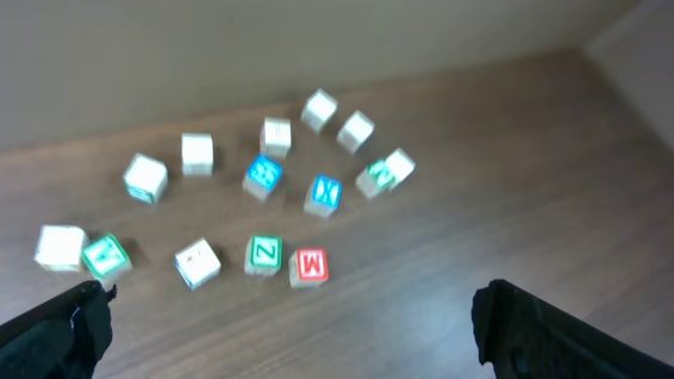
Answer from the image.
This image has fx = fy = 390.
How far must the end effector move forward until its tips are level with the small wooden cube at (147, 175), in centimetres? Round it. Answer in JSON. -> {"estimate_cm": 26}
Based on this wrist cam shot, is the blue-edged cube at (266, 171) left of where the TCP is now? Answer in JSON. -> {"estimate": true}
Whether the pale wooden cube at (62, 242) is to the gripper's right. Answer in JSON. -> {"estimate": false}
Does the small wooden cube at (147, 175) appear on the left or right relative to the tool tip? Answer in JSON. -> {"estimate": "left"}
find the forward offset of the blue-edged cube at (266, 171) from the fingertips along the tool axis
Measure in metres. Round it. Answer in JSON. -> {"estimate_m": 0.30}
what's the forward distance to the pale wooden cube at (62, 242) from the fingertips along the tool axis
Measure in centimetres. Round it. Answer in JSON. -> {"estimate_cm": 19}
